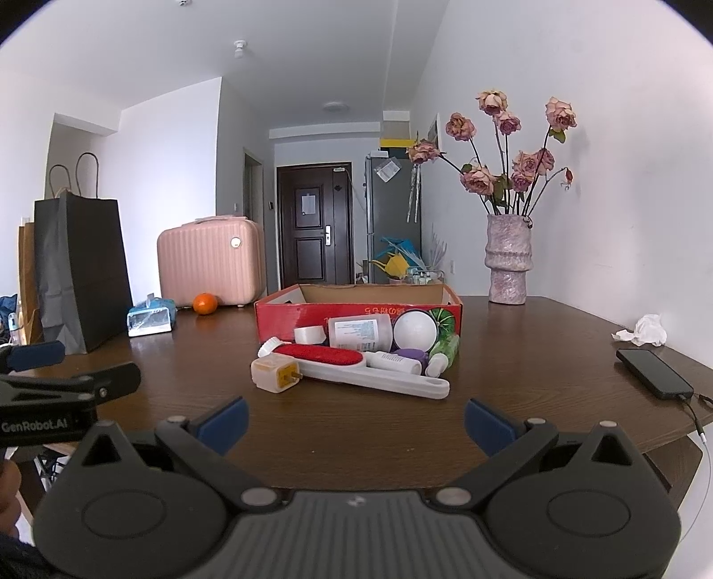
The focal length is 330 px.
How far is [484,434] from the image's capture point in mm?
108

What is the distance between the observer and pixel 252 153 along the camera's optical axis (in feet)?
12.137

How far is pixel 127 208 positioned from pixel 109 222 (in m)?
2.965

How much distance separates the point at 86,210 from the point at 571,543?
811 millimetres

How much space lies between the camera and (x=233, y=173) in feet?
10.360

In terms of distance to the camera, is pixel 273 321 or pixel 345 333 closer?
pixel 345 333

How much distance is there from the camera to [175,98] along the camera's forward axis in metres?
2.458

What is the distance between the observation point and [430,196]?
276.8 cm

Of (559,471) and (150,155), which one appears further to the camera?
(150,155)

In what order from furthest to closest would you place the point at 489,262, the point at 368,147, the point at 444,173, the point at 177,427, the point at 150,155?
1. the point at 368,147
2. the point at 150,155
3. the point at 444,173
4. the point at 489,262
5. the point at 177,427

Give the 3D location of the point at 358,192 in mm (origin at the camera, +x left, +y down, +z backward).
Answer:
(2, -1986, -4822)

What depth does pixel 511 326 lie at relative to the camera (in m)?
0.610

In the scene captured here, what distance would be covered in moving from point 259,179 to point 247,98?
123.8 centimetres

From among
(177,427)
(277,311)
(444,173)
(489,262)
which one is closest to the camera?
(177,427)

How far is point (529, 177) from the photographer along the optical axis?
655mm

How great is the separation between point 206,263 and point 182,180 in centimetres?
258.5

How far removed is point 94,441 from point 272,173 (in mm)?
5251

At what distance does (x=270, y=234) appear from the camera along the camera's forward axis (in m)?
4.656

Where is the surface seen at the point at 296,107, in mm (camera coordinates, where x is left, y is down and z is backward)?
(791, -2714, -3516)

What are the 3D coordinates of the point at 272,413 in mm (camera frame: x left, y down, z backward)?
(86, 93, -318)

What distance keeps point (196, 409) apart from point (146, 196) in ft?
11.109

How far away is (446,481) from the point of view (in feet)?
0.702

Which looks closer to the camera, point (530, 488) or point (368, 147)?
point (530, 488)
